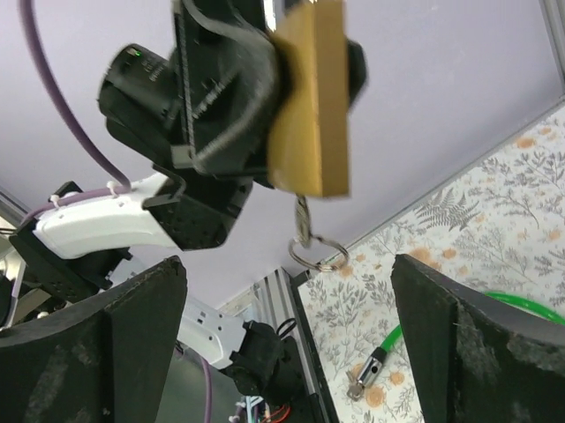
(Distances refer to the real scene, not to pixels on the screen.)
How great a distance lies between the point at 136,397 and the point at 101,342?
27mm

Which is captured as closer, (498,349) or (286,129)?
(498,349)

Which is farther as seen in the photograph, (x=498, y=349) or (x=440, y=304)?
(x=440, y=304)

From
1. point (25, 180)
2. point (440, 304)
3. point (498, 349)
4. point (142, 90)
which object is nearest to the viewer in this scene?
point (498, 349)

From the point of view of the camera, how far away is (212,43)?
172mm

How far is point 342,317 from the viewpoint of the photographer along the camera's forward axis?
2.160 feet

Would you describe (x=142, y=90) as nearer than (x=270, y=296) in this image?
Yes

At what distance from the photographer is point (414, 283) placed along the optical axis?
12.1 centimetres

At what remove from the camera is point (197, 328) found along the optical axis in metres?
0.502

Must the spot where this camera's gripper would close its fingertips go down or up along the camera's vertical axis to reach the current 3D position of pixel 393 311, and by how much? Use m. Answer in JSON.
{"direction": "down", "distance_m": 0.141}

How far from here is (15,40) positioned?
1.952 feet

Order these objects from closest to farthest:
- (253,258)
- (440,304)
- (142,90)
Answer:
(440,304)
(142,90)
(253,258)

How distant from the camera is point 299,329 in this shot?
680 millimetres

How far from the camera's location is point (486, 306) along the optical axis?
90 millimetres

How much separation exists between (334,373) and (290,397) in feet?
0.251

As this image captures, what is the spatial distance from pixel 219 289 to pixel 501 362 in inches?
33.41

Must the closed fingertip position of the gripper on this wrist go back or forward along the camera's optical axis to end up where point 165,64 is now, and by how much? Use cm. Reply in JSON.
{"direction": "forward", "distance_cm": 11.3}

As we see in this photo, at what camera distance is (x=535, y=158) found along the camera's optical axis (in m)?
0.650

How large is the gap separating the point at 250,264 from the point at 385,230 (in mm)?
309

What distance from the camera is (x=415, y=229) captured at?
0.703 meters

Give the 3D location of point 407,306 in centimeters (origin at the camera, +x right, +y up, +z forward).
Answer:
(4.3, -3.2, 12.9)

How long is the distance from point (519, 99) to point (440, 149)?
18.8 centimetres

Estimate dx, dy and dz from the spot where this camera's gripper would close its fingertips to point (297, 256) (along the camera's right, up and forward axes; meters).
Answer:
(0.030, -0.080, 0.686)

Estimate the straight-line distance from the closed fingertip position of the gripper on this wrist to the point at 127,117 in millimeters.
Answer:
181

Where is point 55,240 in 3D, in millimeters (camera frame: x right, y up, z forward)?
(-243, -31, 410)

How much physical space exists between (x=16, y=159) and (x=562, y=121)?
978 mm

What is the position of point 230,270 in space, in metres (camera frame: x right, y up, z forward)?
(-0.116, -0.133, 0.863)
